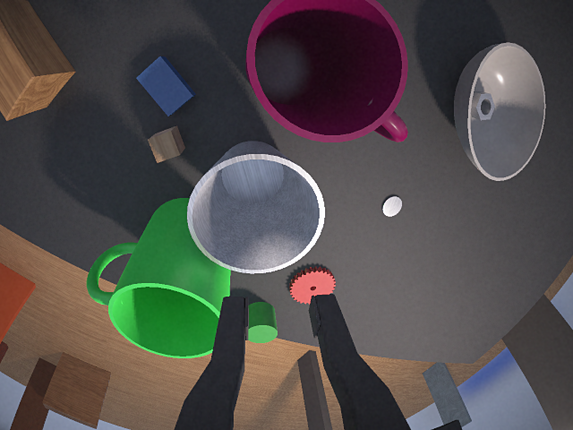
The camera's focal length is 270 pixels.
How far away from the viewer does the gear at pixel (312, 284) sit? 286 millimetres
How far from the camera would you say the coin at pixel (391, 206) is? 256 millimetres
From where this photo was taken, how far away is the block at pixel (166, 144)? 180 millimetres
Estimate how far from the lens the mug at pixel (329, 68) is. 184 millimetres
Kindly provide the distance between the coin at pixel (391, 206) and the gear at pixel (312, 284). 116 millimetres
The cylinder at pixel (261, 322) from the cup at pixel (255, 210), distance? 128 millimetres
